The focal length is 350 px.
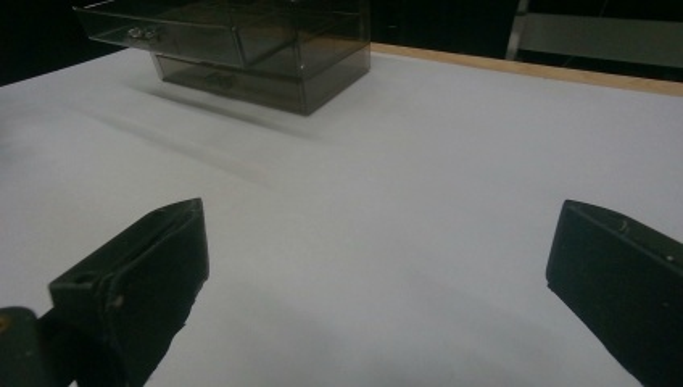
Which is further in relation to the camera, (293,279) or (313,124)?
(313,124)

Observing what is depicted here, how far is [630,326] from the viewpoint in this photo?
6.8 cm

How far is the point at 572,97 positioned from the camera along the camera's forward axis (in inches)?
13.70

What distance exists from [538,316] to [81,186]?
335mm

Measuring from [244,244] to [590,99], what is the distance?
0.36 m

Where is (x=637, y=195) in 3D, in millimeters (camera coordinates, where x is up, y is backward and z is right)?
(-1, -237, 203)

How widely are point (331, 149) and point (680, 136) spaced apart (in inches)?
11.40

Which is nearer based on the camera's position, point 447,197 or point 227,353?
point 227,353

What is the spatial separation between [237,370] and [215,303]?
0.134 feet

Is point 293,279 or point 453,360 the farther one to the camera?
point 293,279

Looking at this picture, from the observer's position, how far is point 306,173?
10.91 inches

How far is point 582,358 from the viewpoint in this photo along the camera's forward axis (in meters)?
0.16

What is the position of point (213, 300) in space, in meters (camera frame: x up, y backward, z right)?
(-0.058, -0.192, -0.070)

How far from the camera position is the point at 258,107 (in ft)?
1.22

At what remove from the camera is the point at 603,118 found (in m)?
0.32

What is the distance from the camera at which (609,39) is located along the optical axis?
134.0 centimetres

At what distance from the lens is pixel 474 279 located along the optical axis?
0.632 ft

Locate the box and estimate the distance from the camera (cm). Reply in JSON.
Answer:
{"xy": [242, 49], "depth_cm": 25.5}
